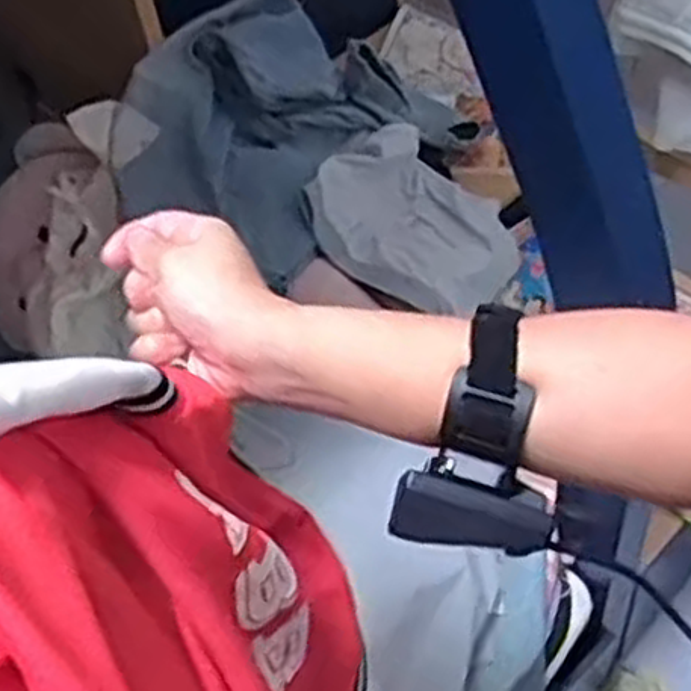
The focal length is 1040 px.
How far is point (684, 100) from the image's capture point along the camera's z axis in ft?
3.924

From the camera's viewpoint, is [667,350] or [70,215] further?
[70,215]

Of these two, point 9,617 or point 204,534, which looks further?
point 204,534

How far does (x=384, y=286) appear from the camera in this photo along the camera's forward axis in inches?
47.21

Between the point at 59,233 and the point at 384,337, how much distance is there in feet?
2.667

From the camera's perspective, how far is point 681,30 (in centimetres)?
110.5

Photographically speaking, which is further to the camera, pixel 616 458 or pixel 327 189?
pixel 327 189

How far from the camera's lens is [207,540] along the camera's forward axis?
439mm

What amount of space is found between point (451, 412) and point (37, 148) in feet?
3.348

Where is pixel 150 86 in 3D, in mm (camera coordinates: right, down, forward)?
(-235, -312, 1248)

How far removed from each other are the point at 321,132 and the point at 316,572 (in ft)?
2.536

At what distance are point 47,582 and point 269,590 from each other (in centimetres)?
15.9

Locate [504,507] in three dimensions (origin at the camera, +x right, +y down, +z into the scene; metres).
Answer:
(0.069, 0.071, 0.455)

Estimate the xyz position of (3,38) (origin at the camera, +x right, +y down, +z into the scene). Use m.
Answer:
(-0.536, -0.482, 1.628)

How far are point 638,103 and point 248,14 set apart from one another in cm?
47.9

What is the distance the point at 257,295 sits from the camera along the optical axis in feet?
1.575

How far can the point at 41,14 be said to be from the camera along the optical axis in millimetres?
1267

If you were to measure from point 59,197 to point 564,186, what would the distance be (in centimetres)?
65.3

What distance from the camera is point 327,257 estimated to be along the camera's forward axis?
1.193m

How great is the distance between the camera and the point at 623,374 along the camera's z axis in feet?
1.379

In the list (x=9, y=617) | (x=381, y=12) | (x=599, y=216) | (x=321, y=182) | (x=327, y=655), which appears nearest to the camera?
(x=9, y=617)

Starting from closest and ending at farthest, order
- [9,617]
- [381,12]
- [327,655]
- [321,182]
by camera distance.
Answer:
[9,617] → [327,655] → [321,182] → [381,12]

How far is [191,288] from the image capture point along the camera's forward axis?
18.82 inches
